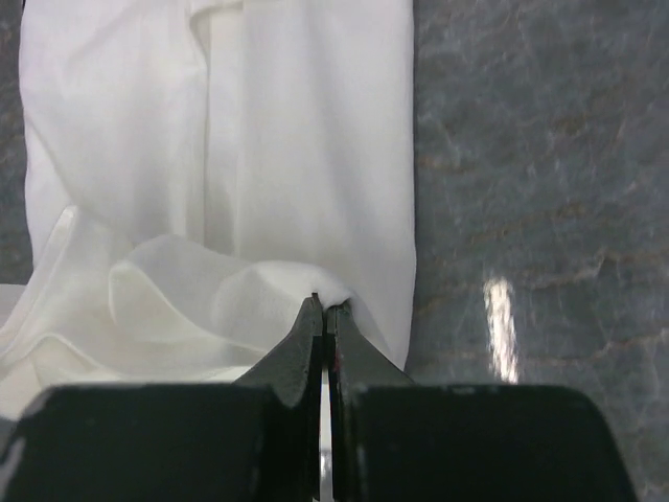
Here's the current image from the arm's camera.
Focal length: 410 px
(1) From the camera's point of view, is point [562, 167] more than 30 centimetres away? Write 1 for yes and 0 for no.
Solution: 0
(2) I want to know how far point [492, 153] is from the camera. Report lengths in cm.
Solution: 20.8
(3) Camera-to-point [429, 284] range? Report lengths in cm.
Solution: 21.4
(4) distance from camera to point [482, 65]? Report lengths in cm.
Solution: 21.0
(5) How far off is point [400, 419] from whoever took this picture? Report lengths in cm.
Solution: 3.2
